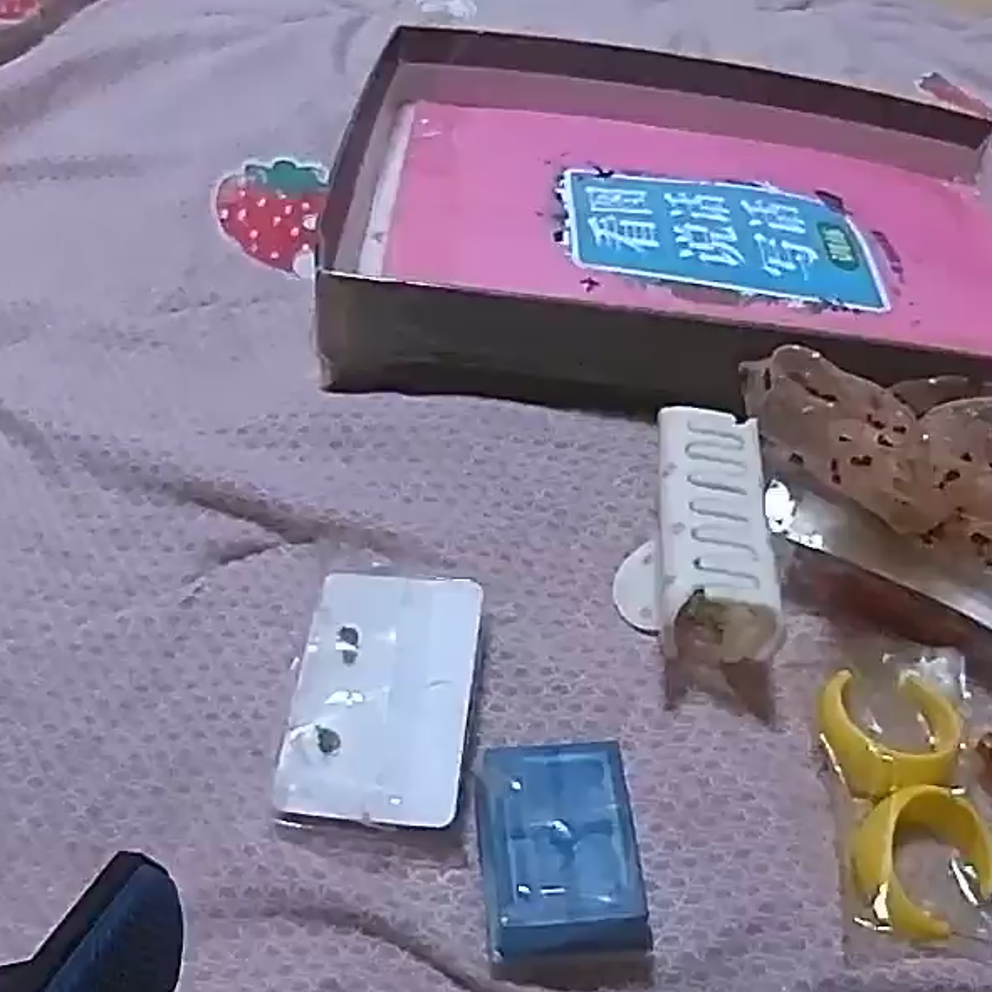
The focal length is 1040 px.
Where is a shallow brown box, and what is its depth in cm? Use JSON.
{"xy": [415, 348], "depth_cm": 28.5}
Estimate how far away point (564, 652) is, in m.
0.250
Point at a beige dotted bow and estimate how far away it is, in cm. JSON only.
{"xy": [910, 447], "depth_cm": 26.0}
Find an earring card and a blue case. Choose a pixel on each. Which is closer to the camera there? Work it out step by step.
Earring card: at (378, 722), depth ≈ 22.2 cm
Blue case: at (559, 848), depth ≈ 19.6 cm
Comparison: 19.6 < 22.2
Closer to the camera: blue case
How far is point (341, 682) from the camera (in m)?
0.227
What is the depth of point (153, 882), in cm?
9.8
